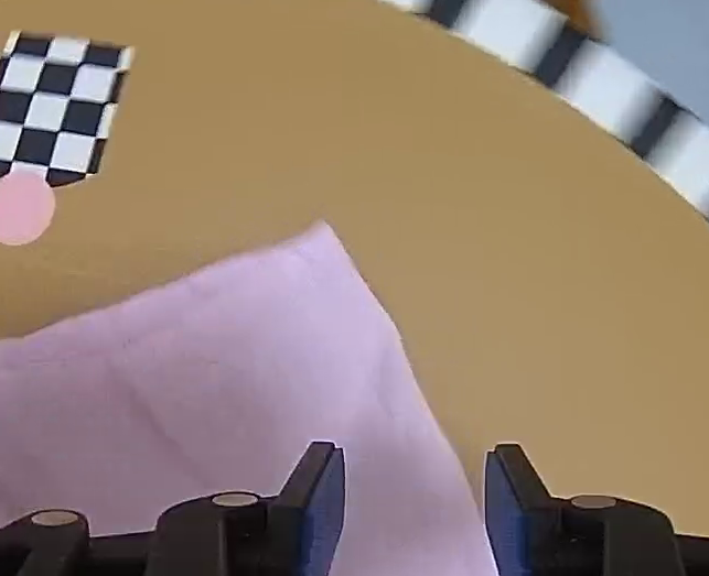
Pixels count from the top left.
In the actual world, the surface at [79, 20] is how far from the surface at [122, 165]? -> 6.0 cm.
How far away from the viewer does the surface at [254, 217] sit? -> 26.0 cm.
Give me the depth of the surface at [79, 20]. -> 27.4 cm.
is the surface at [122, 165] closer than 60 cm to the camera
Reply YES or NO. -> YES.
